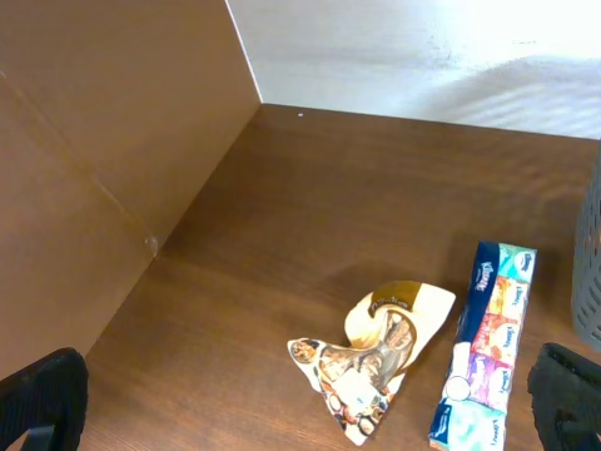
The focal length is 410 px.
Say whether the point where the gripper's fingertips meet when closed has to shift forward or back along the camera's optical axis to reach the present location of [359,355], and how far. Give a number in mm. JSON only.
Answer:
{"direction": "forward", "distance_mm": 400}

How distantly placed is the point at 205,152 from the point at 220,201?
0.103 meters

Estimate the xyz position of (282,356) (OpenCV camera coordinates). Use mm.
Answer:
(-24, 182, 567)

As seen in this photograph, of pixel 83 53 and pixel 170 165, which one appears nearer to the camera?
pixel 83 53

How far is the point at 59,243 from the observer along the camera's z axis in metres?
0.566

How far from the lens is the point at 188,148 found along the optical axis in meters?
0.753

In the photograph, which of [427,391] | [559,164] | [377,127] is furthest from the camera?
[377,127]

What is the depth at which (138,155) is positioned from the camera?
65.5 centimetres

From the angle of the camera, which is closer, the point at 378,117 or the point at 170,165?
the point at 170,165

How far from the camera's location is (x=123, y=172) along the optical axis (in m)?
0.637

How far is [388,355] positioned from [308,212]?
29.6cm

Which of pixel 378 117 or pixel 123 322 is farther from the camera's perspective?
pixel 378 117

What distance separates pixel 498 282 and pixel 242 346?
361 mm

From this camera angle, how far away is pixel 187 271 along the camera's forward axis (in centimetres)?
69.6

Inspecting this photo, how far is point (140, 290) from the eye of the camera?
0.695m

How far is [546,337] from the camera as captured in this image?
0.495 m

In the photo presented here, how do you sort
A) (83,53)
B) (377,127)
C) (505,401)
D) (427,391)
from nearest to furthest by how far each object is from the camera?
(505,401), (427,391), (83,53), (377,127)

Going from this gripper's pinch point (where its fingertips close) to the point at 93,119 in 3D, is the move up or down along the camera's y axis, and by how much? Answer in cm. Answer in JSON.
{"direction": "up", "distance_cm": 17.9}

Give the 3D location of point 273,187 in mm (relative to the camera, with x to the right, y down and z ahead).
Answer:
(-49, -71, 769)

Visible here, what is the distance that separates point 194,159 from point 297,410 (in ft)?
1.571

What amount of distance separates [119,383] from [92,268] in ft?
0.564

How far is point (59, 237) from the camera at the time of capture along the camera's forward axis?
22.21 inches

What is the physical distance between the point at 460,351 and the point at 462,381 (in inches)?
1.40

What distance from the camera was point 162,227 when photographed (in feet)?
2.403

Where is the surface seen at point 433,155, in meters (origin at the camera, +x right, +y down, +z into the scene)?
(0.242, -0.126, 0.721)

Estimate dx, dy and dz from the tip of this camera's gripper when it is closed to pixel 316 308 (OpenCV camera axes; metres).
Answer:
(0.018, 0.088, 0.503)

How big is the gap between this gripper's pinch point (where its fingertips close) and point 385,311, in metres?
0.442
